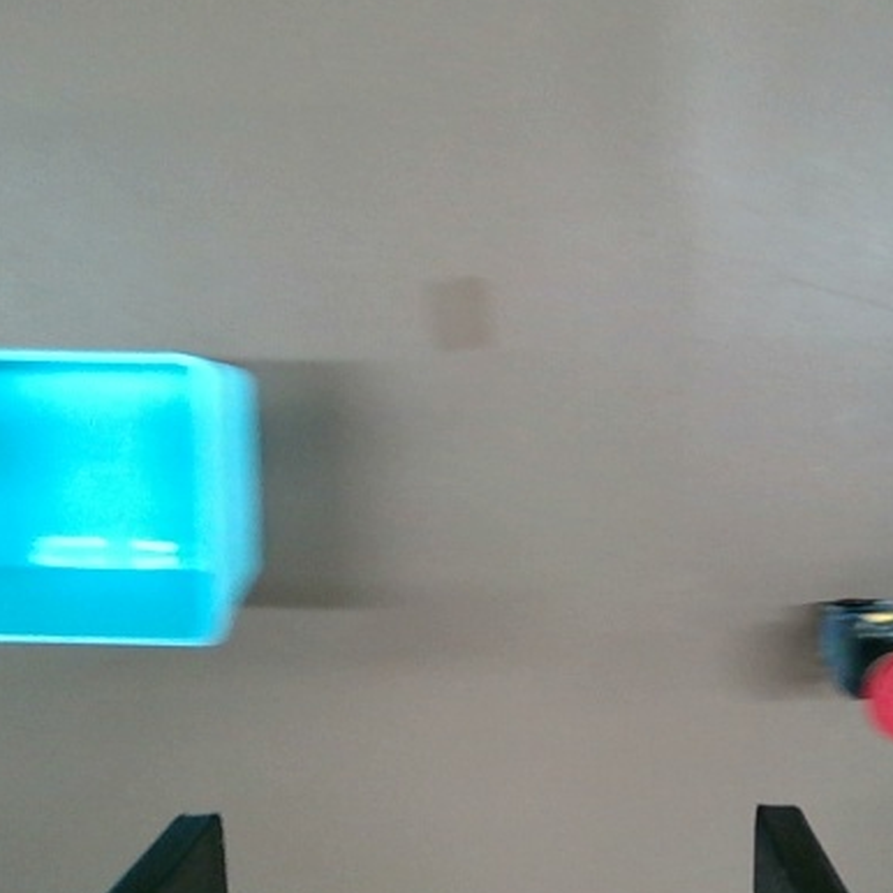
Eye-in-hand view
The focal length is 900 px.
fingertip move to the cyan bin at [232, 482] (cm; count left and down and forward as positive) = 11.7, -4.9, 19.9
